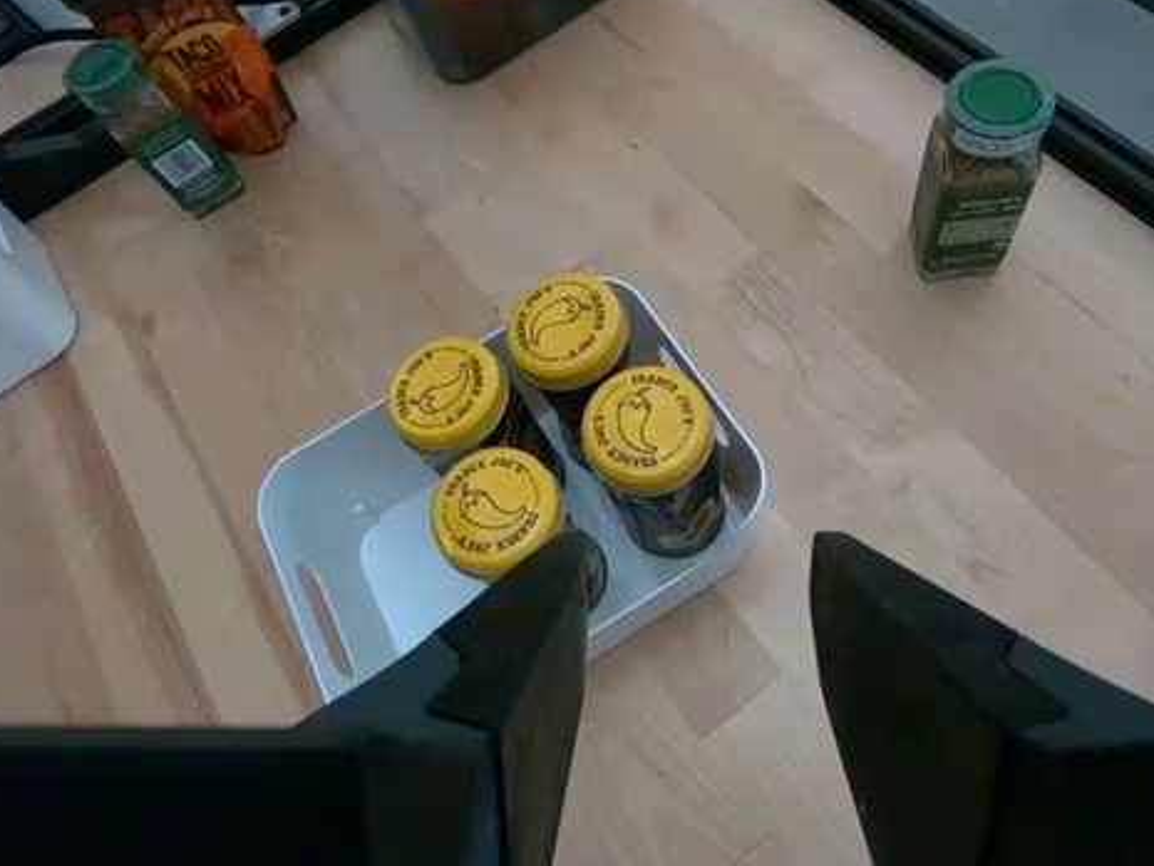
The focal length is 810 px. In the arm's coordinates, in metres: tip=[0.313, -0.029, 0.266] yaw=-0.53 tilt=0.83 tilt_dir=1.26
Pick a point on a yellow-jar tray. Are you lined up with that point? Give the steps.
Yellow-jar tray: at (358, 594)
Spot straight below the gripper: (791, 732)
Gap right in the picture ≈ -0.202 m
Gap up in the picture ≈ 0.065 m
Picture right, in the arm's axes = (cos(yaw), sin(yaw)) = (cos(-0.53), sin(-0.53)) = (0.863, -0.506)
Picture up, in the arm's axes = (-sin(yaw), cos(yaw)) = (0.506, 0.863)
Move = gap right × picture right + gap up × picture up = -0.202 × (0.863, -0.506) + 0.065 × (0.506, 0.863) = (-0.141, 0.158) m
Target = tip + move = (0.313, -0.029) + (-0.141, 0.158) = (0.172, 0.129) m
Distance to move = √((-0.141)² + 0.158²) = 0.212 m
Lined up (within 0.02 m)? 0.212 ≥ 0.02, so no
